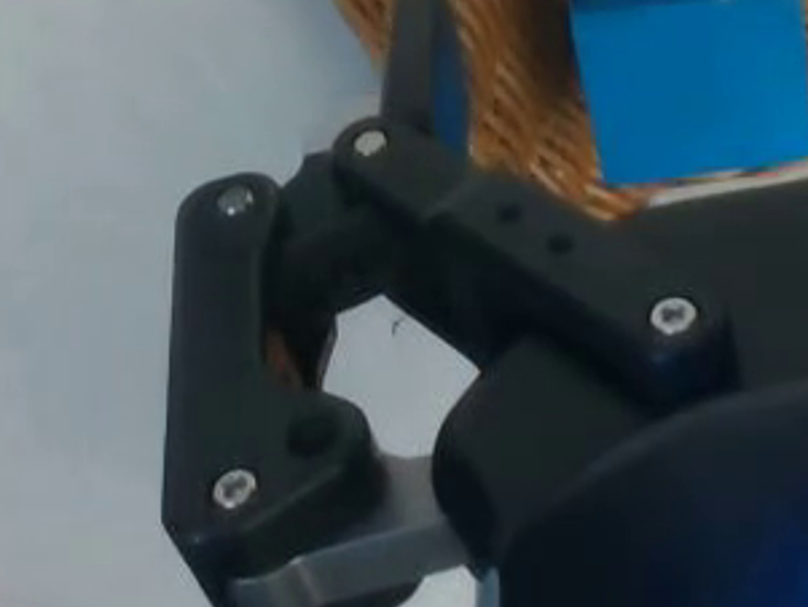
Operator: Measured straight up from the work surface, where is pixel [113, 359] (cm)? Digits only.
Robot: 0.0
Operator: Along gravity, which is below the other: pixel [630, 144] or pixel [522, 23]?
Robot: pixel [522, 23]
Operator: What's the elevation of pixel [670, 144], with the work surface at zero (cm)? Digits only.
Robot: 6.8
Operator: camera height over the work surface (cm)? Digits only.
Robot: 36.2
